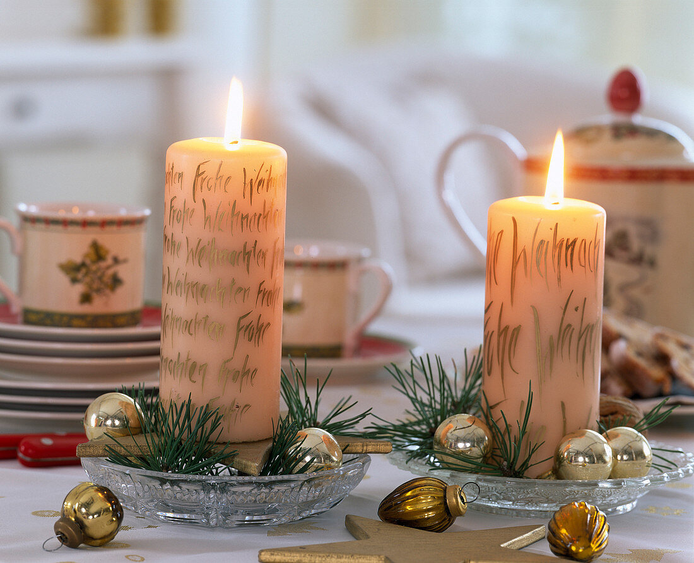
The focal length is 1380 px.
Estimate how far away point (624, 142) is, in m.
1.221
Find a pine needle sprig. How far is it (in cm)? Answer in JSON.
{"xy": [176, 442], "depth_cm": 71.7}
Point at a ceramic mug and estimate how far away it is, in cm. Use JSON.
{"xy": [327, 297], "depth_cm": 114.0}
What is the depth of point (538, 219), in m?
0.765
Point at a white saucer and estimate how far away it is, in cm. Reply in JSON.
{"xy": [359, 363], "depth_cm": 109.7}
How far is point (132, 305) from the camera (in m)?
1.030
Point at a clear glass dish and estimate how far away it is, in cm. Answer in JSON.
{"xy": [228, 493], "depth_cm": 70.8}
